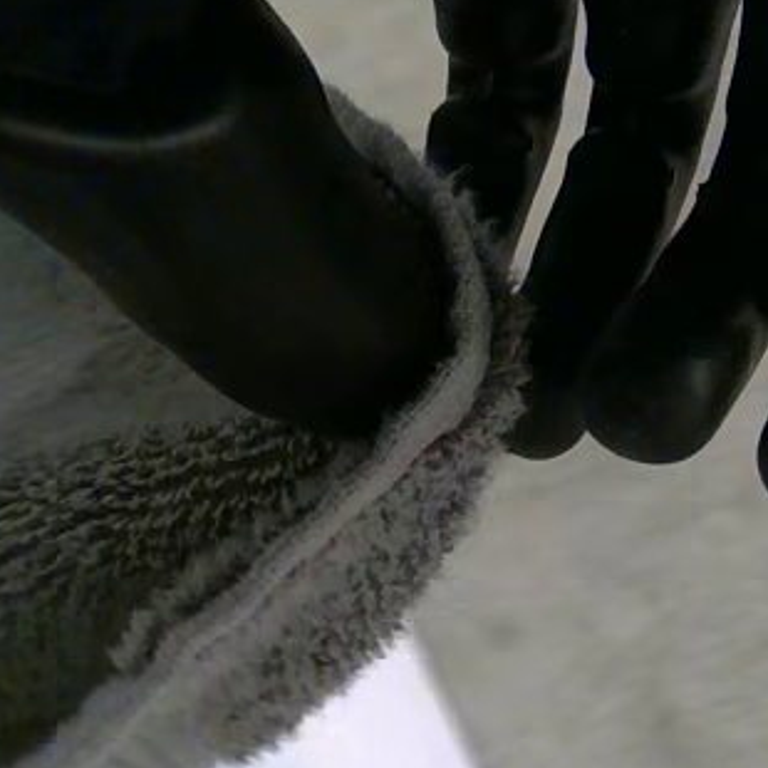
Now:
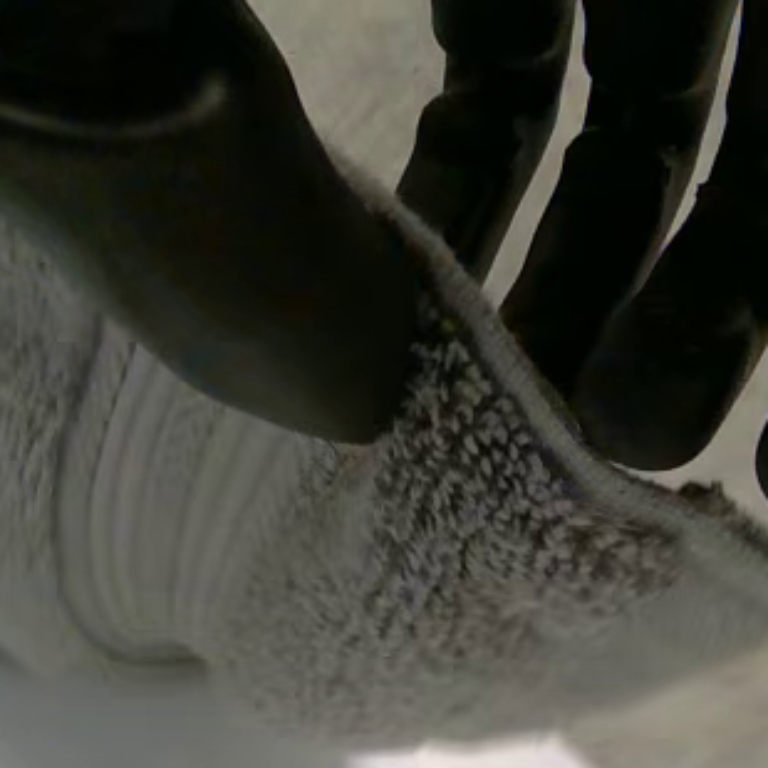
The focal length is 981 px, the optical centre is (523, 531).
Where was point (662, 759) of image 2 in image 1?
out of view
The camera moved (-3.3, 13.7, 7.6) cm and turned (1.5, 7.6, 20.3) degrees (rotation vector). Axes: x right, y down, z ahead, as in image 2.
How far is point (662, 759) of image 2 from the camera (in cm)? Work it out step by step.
In image 1: out of view, so can't triangulate
Estimated depth ~ 66.4 cm
